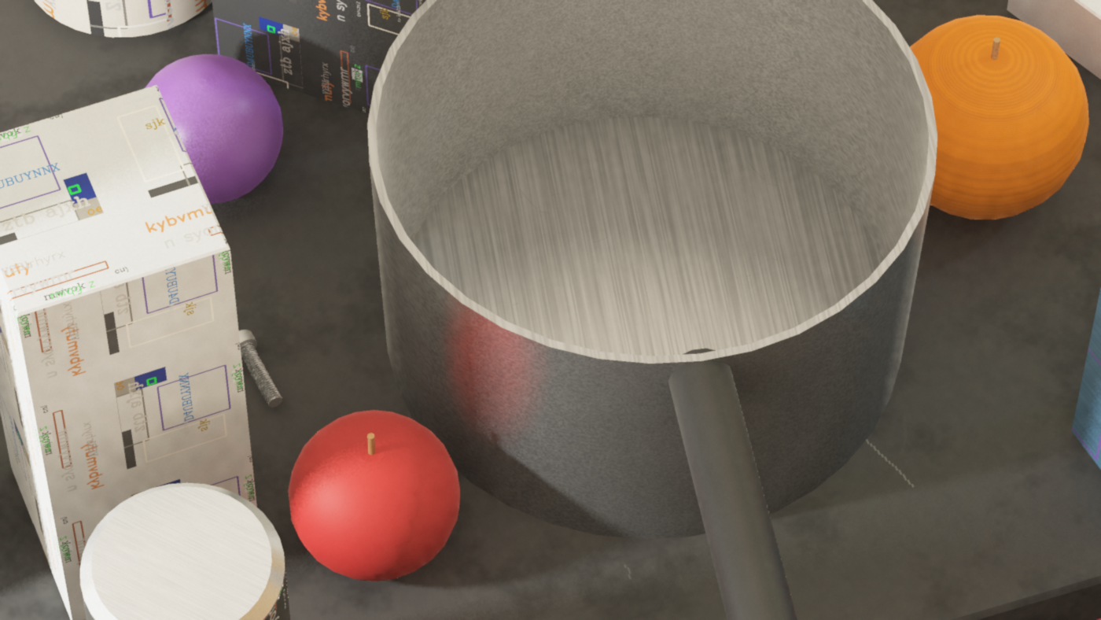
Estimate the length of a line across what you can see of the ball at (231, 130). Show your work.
True size ≈ 5.4 cm
Endpoints: (190, 56), (260, 182)
Size in the image = √((260 − 190)² + (182 − 56)²) = 144 px
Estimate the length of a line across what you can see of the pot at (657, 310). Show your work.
True size ≈ 18.8 cm
Endpoints: (384, 310), (909, 310)
Size in the image = 909 − 384 = 525 px
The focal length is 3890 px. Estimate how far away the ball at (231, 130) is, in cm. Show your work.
Distance = focal length × true size / size in the image = 3890 × 5.4 / 144 = 145.9 cm
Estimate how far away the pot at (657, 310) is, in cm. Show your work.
Distance = focal length × true size / size in the image = 3890 × 18.8 / 525 = 139.3 cm
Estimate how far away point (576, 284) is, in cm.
146.4
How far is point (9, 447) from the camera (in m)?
1.402
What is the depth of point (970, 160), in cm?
143.9
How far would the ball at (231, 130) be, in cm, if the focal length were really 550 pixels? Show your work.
Distance = focal length × true size / size in the image = 550 × 5.4 / 144 = 20.6 cm
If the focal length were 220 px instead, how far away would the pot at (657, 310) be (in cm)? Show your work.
Distance = focal length × true size / size in the image = 220 × 18.8 / 525 = 7.9 cm
